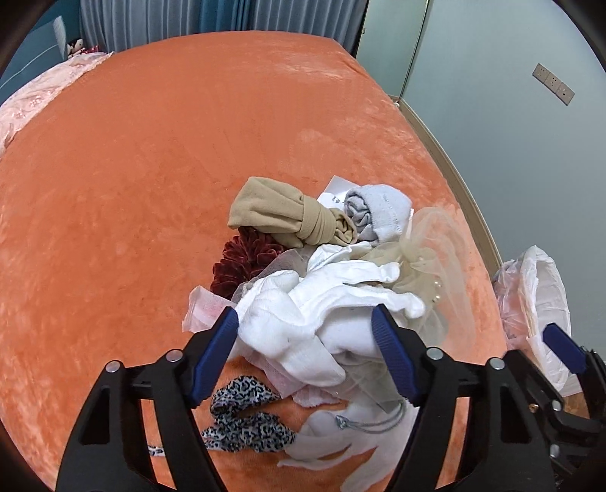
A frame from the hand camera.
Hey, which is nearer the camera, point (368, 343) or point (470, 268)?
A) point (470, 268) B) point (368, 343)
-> B
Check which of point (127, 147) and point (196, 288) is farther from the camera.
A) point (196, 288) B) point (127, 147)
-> B
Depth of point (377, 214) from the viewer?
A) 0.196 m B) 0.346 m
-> A
